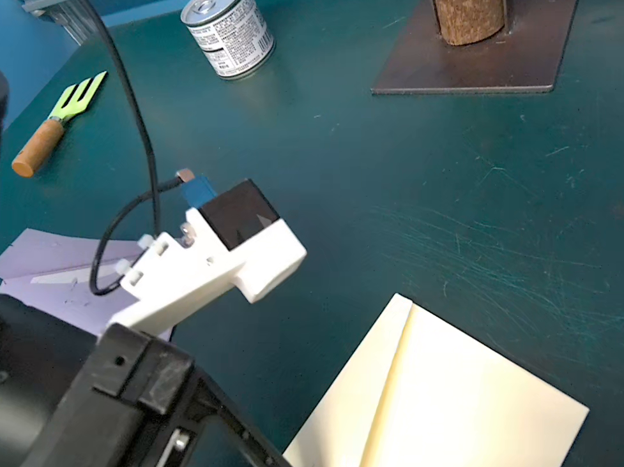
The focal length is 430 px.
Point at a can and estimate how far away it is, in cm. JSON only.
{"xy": [222, 16], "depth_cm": 42.5}
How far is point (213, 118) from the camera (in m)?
0.443
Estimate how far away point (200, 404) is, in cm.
17.1
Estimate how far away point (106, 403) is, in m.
0.134
